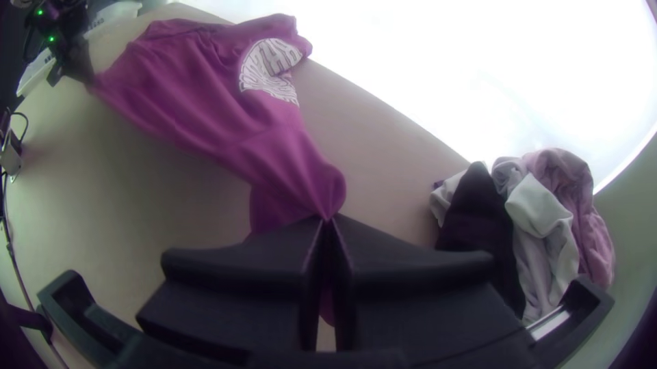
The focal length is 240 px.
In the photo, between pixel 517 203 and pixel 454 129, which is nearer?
pixel 517 203

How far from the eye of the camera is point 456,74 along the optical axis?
1.561 feet

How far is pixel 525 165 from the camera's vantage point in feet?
0.798

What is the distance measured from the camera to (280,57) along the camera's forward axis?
39.0 centimetres

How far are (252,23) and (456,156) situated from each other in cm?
51.2

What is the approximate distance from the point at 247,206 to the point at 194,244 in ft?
0.270

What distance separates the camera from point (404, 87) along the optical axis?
0.565 metres

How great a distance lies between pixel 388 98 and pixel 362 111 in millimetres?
113

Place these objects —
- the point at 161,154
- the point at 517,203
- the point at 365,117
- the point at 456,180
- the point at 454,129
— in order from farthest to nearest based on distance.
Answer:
1. the point at 454,129
2. the point at 365,117
3. the point at 456,180
4. the point at 161,154
5. the point at 517,203

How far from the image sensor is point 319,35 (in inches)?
22.87

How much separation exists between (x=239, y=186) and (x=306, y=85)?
0.246 metres

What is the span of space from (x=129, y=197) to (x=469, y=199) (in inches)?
17.97

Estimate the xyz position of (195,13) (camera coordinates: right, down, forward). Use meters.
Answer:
(-0.400, -0.429, 0.520)

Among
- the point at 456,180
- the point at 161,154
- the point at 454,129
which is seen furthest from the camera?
the point at 454,129

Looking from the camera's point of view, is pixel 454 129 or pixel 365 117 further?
pixel 454 129

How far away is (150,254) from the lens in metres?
0.196

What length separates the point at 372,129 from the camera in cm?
41.6

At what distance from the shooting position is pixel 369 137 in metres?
0.402

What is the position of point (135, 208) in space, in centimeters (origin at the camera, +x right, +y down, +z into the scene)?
(-24.6, 6.6, 21.8)

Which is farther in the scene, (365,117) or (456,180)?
(365,117)

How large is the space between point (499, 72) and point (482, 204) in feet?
1.165

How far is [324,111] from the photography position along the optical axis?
40.7 centimetres

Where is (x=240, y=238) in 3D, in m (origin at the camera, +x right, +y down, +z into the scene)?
(-0.103, 0.094, 0.247)
